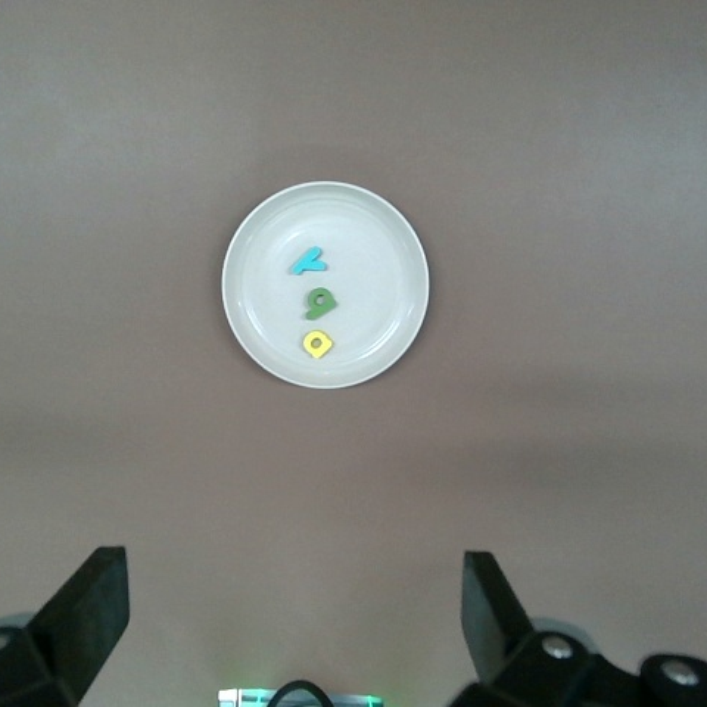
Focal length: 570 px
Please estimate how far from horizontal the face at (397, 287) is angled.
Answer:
approx. 22°
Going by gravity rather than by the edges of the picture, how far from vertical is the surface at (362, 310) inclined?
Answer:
approx. 89°
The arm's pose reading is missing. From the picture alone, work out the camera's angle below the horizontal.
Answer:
approx. 78°
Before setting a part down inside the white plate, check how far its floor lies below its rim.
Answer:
approx. 1.9 cm
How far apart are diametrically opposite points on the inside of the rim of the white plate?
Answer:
approx. 18.6 cm
